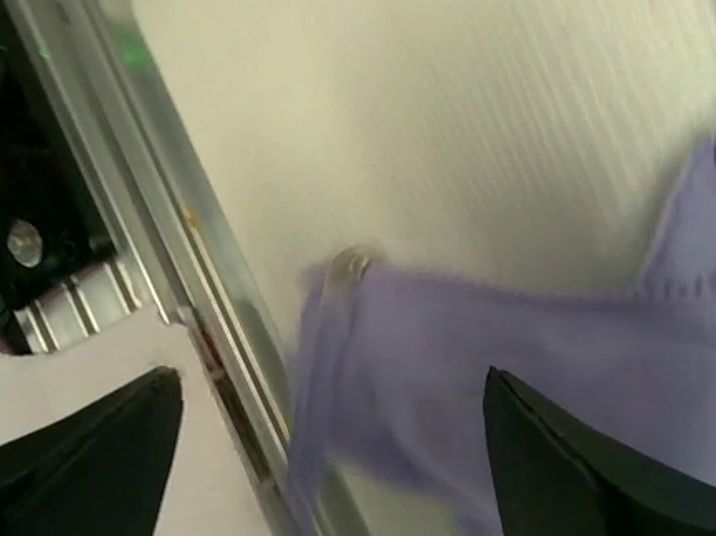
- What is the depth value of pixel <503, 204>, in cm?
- 19.6 cm.
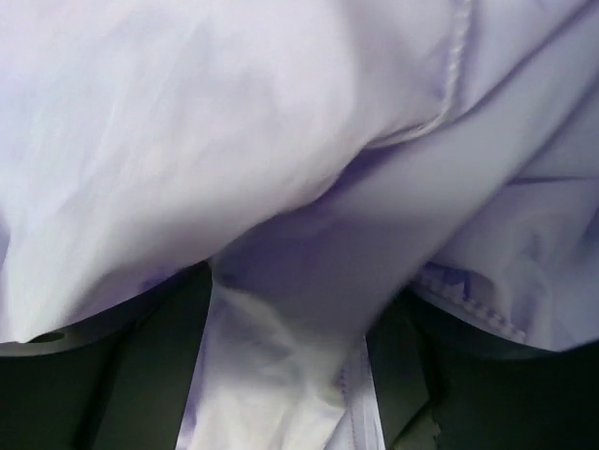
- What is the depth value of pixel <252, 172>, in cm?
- 11.2 cm.
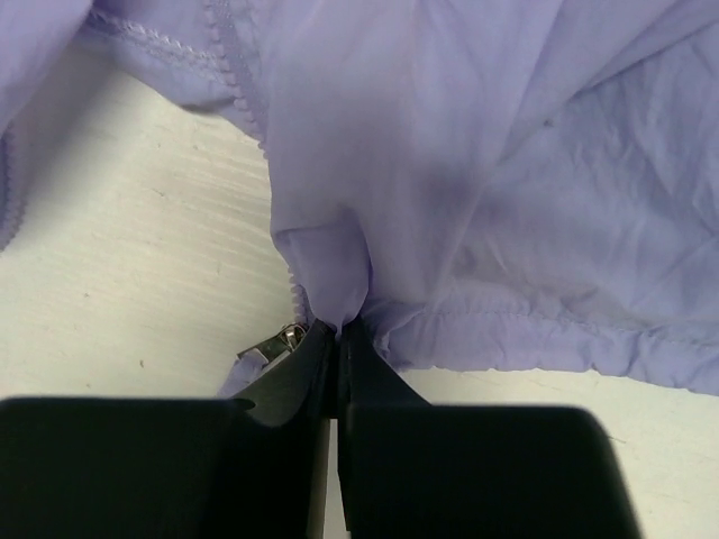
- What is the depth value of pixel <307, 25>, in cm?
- 12.0 cm.
